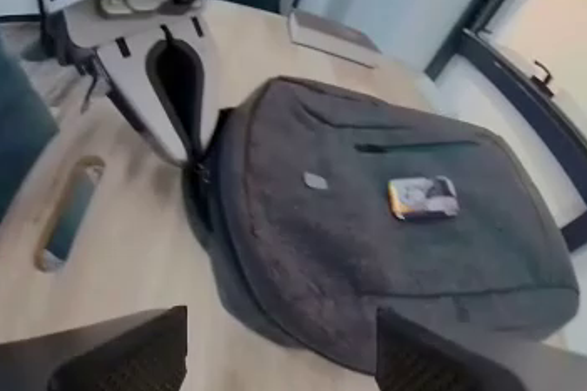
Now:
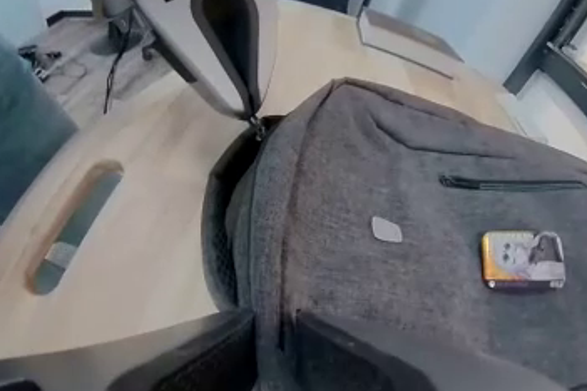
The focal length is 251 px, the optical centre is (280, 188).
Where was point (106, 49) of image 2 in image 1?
[38, 53]
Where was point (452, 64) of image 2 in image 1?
[373, 56]
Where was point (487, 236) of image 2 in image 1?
[392, 183]
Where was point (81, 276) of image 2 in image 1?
[86, 247]
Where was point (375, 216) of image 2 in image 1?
[306, 172]
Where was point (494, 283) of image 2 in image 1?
[401, 215]
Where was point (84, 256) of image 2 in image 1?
[84, 236]
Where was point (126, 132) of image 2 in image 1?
[101, 132]
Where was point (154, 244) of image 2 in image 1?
[144, 214]
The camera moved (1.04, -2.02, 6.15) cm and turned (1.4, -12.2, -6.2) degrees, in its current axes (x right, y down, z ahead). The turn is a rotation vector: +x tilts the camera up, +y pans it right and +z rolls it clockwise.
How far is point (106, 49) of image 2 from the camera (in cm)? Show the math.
Match in image 1: (38, 53)
Lens distortion: too large to triangulate
Estimated depth ≈ 155.2 cm
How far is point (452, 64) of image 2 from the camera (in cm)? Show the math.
Match in image 1: (373, 56)
Lens distortion: too large to triangulate
Estimated depth ≈ 43.5 cm
